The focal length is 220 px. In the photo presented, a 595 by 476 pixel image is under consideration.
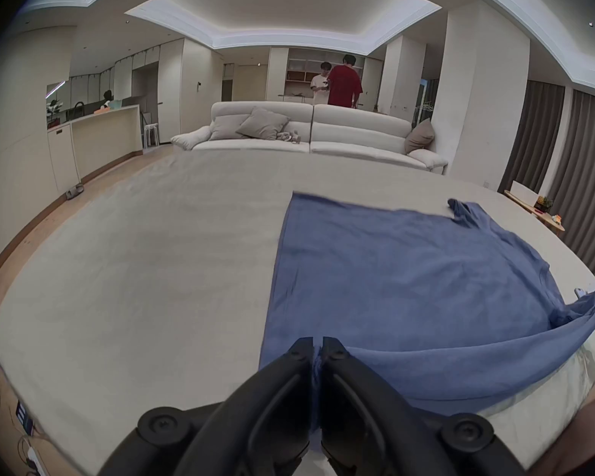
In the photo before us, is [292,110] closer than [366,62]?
Yes

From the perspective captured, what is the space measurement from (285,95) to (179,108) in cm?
269.8

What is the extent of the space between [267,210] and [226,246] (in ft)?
0.44

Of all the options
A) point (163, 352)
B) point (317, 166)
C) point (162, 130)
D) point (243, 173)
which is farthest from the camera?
point (162, 130)

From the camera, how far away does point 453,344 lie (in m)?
0.19

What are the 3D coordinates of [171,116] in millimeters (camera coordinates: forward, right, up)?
(3589, -2684, 2544)

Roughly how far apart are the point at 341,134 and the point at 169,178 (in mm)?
1969

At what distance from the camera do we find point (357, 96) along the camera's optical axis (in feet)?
9.24

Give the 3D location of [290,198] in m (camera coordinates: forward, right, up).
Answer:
(0.488, -0.016, 0.089)

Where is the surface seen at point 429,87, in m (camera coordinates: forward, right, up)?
(4.417, 3.624, 4.459)

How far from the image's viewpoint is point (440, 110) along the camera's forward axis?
169.1 centimetres

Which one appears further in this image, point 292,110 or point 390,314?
point 292,110

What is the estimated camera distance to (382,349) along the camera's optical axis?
197 millimetres

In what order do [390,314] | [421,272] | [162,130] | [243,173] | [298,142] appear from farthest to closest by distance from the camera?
[162,130]
[298,142]
[243,173]
[421,272]
[390,314]

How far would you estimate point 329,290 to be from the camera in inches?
10.41

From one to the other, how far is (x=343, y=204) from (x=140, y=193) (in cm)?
56.3

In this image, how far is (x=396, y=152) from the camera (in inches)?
83.25

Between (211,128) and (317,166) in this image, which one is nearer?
(317,166)

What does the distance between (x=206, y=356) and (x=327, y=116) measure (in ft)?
8.05

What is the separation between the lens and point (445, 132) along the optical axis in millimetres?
1665

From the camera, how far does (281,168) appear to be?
2.272ft

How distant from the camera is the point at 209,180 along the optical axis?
576 millimetres

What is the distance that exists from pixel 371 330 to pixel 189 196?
490 millimetres
